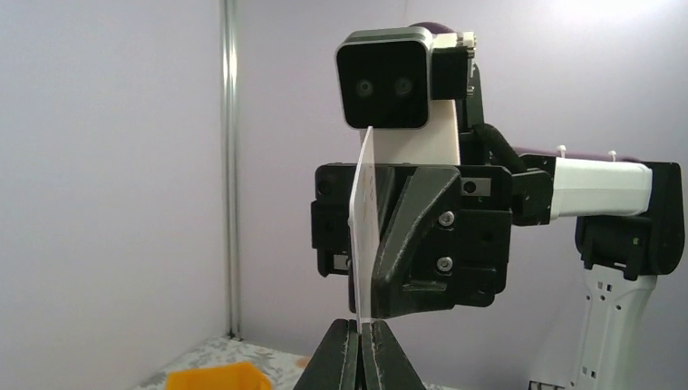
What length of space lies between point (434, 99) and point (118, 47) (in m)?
0.71

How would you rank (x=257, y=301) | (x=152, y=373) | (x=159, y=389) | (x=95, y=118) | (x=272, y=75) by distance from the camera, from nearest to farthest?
(x=95, y=118)
(x=159, y=389)
(x=152, y=373)
(x=272, y=75)
(x=257, y=301)

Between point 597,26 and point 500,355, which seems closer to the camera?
point 597,26

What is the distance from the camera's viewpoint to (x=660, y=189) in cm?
39.8

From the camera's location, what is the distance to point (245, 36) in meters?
0.94

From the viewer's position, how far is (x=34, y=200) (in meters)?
0.59

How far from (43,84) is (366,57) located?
2.034 feet

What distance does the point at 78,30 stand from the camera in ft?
2.06

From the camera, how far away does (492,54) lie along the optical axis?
0.75 metres

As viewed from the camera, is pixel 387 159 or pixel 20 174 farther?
pixel 20 174

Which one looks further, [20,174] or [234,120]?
[234,120]

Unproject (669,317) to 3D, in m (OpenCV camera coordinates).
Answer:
(0.596, 0.225, 0.692)

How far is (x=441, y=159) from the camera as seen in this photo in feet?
0.62

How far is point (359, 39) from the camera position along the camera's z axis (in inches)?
6.93

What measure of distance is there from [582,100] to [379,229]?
2.372 feet

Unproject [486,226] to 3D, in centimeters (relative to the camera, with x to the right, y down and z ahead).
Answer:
(6.9, 1.5, 18.7)

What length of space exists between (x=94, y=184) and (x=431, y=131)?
2.209ft

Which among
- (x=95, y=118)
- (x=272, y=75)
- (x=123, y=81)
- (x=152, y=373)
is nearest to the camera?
(x=95, y=118)

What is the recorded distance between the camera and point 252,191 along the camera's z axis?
38.87 inches

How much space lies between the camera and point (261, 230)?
991mm

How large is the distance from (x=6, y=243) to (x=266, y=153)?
52.2 cm

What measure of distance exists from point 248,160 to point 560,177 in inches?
30.88

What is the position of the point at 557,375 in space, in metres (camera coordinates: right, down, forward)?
(0.434, 0.368, 0.775)
